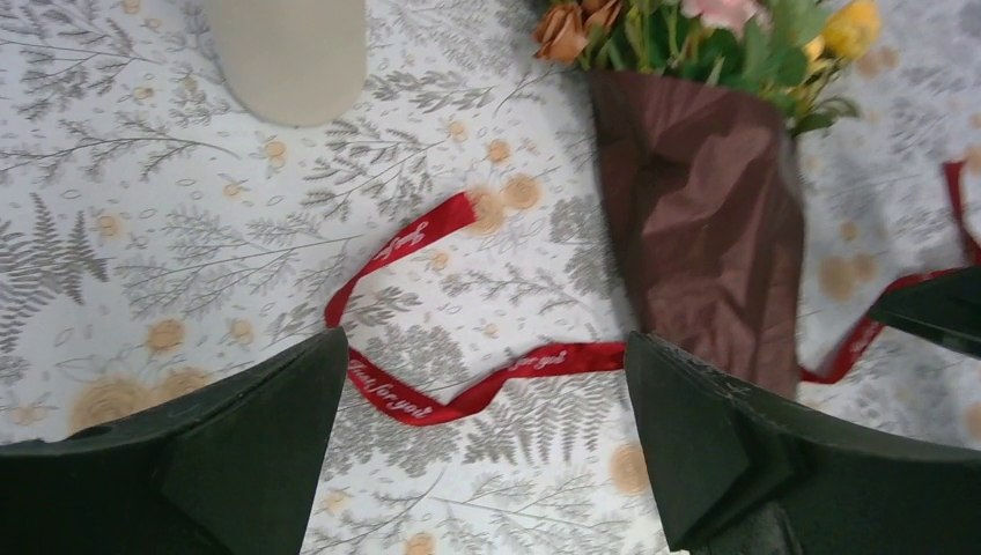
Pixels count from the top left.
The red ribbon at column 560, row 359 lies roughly 10 inches from the fingertips.
